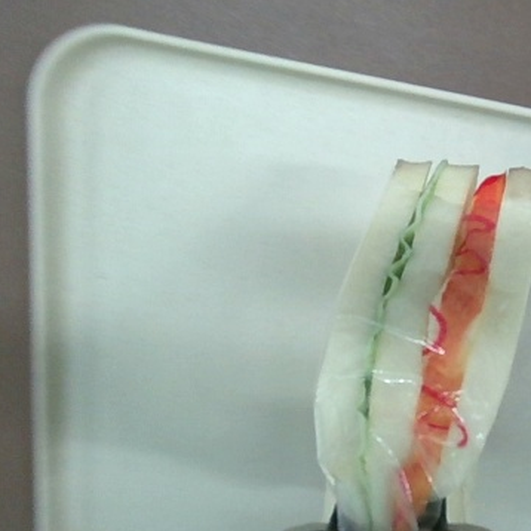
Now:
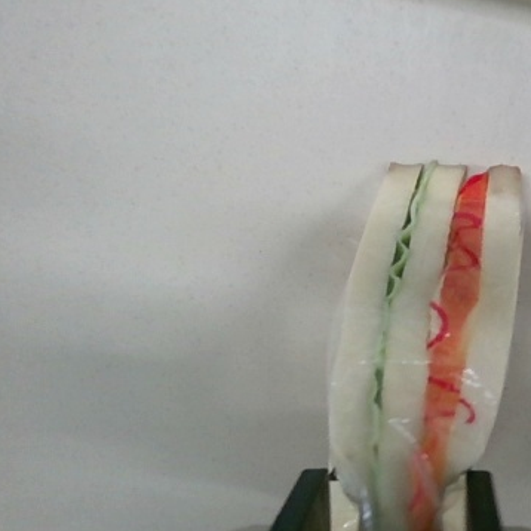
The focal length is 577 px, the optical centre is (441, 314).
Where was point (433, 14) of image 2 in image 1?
[494, 133]
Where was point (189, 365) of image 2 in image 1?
[285, 408]
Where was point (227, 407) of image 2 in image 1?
[315, 441]
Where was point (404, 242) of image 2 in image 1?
moved
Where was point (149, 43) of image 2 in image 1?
[268, 155]
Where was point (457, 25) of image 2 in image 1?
[512, 142]
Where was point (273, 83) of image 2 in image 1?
[367, 185]
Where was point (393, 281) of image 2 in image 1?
moved
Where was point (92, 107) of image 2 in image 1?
[219, 204]
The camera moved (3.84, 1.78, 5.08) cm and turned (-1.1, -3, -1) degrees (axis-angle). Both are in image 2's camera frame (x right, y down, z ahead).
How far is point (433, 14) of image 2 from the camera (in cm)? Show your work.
Match in image 1: (494, 133)
Lens distortion: small
Corrected for the turn = (494, 133) rotated by (1.1, 3, 1) degrees = (528, 121)
Shift in y = 121 - 14 = 107 px
Pixels from centre = 121 - 314 = -193 px
Depth = (focal length * move down - pixels from centre * move ahead) / shift = (577 * 1.78 - (-193) * 5.08) / 107 = (1027.06 - (-980.44)) / 107 = 2007.5 / 107 = 18.8 cm
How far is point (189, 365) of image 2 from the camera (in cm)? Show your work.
Match in image 1: (285, 408)
Lens distortion: small
Corrected for the turn = (285, 408) rotated by (1.1, 3, 1) degrees = (316, 393)
Shift in x = 316 - 189 = 127 px
Pixels from centre = 316 - 441 = -125 px
Depth = (focal length * move right - pixels from centre * move ahead) / shift = (577 * 3.84 - (-125) * 5.08) / 127 = (2215.68 - (-635)) / 127 = 2850.68 / 127 = 22.4 cm
